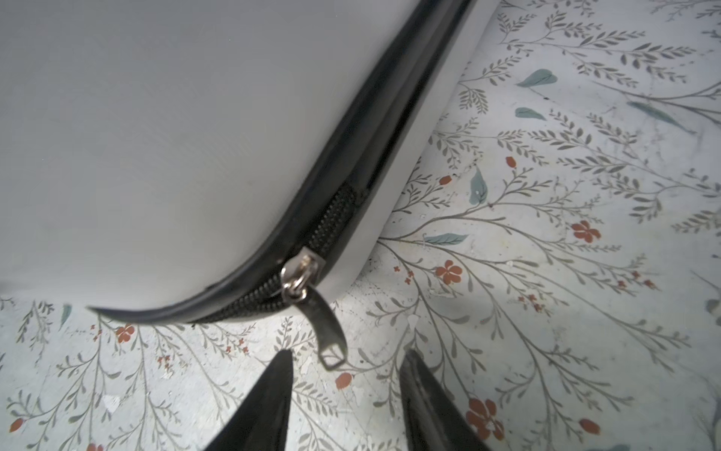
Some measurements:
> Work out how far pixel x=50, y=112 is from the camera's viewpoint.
4.7 cm.
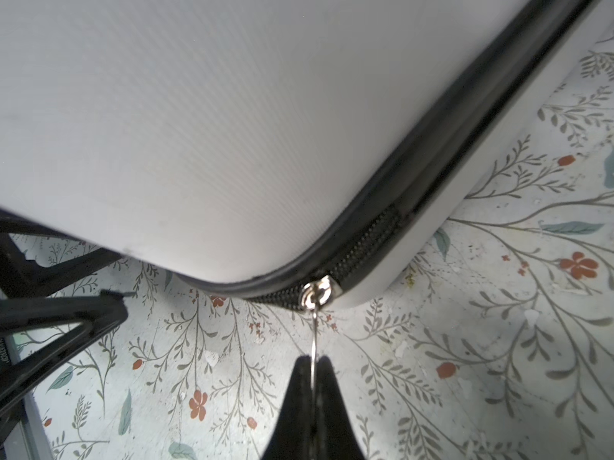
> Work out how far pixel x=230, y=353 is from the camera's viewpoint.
20.5 cm.
